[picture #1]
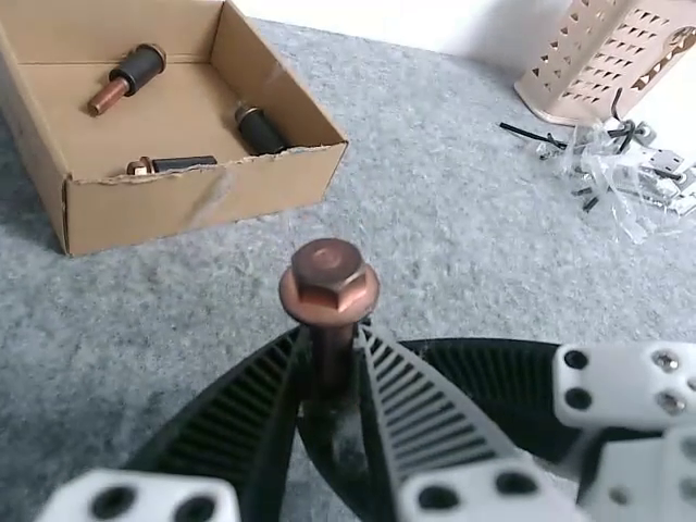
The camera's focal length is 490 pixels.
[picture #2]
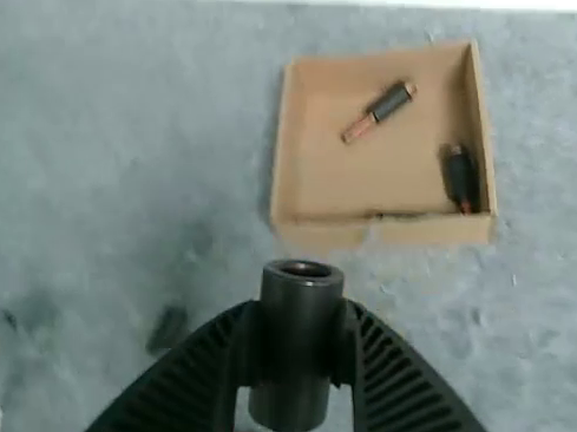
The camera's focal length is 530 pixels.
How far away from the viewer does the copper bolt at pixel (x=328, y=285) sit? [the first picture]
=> About 3.7 inches
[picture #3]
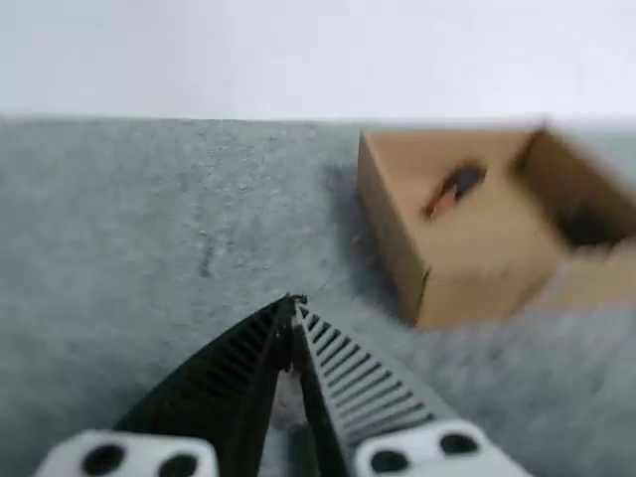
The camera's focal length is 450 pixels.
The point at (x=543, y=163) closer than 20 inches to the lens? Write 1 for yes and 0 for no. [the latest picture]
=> 1
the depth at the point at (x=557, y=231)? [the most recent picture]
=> About 12.6 inches
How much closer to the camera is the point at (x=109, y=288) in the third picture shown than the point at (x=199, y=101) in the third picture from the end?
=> 1.7 inches
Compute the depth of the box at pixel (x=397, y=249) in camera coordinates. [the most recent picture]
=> About 10.9 inches
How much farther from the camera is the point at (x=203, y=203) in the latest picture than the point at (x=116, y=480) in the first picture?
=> 11.1 inches
